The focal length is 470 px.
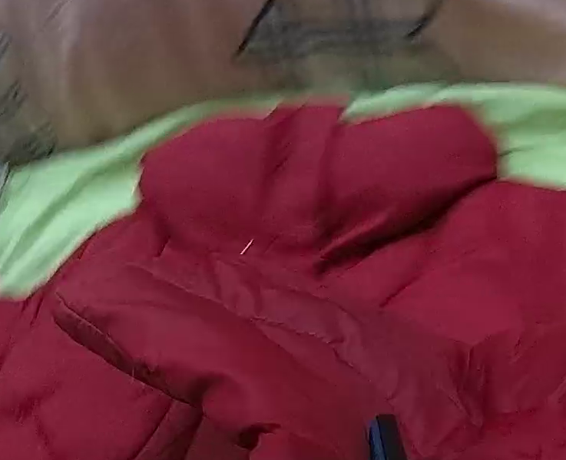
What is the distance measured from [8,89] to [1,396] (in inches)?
17.46

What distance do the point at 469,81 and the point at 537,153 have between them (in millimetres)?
104

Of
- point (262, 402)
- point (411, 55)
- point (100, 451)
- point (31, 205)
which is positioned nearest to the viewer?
point (262, 402)

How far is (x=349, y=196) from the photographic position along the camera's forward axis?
0.29 metres

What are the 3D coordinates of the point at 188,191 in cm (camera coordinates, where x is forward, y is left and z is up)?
(34.8, 7.0, 2.9)

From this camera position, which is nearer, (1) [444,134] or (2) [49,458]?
(2) [49,458]

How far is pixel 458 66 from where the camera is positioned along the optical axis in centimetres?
38.4

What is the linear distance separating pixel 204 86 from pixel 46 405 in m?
0.34

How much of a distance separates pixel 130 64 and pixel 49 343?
0.31m

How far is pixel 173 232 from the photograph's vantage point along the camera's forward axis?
344 millimetres

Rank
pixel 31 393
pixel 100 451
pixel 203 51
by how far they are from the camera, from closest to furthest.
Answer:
pixel 100 451, pixel 31 393, pixel 203 51

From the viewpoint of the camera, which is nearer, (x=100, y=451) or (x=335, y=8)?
(x=100, y=451)

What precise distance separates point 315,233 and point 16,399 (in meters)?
0.23

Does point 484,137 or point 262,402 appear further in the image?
point 484,137

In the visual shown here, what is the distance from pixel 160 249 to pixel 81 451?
168 millimetres

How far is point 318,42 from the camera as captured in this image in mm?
415

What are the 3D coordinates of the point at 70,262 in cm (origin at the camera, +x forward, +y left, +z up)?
(37.4, 18.1, -2.2)

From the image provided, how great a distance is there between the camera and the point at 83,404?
247 millimetres

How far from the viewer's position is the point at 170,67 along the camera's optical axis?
1.542 ft

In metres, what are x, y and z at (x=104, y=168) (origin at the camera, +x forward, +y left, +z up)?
(0.503, 0.199, 0.073)

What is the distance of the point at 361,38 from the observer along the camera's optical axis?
39.9 centimetres

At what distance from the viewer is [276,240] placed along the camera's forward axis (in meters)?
0.30

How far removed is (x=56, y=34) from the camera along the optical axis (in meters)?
0.47
